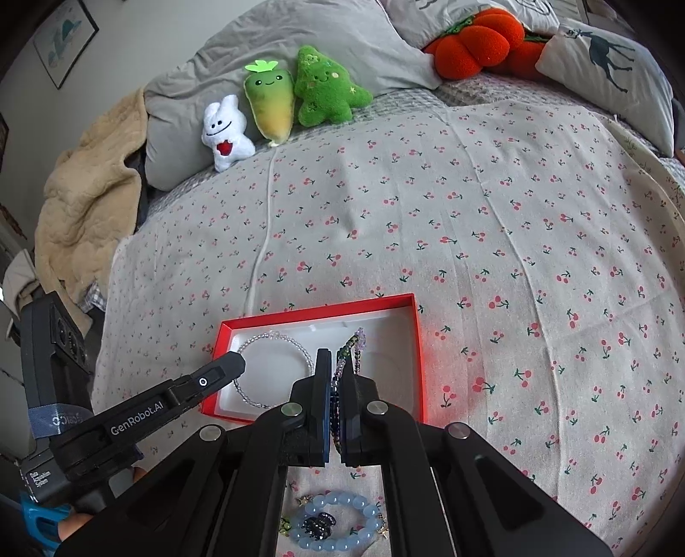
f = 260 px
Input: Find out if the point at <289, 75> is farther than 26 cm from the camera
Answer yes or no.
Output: yes
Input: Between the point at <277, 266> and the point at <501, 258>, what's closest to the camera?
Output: the point at <501, 258>
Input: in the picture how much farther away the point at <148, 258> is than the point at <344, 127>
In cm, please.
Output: 8.8 cm
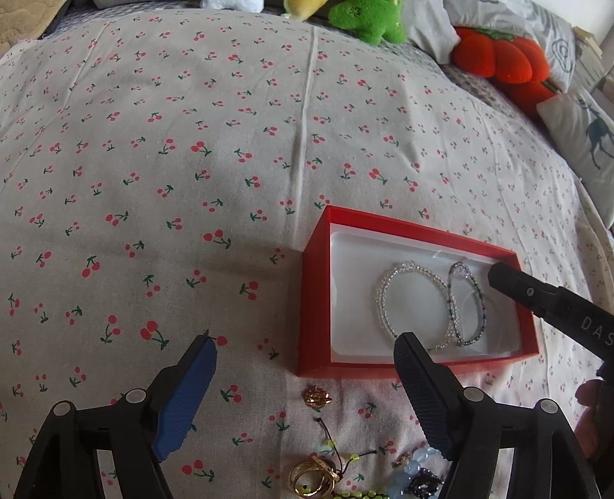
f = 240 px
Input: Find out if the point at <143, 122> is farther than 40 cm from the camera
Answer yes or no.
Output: no
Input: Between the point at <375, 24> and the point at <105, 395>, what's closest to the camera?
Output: the point at <105, 395>
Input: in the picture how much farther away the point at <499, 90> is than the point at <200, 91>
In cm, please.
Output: 32.5 cm
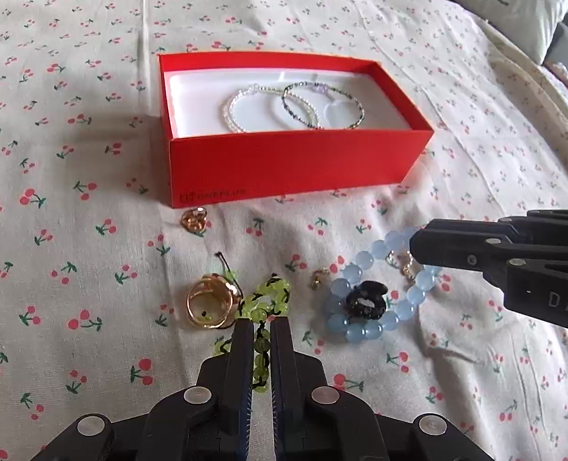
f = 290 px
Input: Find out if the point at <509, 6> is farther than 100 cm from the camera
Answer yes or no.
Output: no
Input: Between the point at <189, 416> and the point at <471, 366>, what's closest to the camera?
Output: the point at <189, 416>
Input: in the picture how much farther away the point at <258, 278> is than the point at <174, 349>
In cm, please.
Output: 3.8 cm
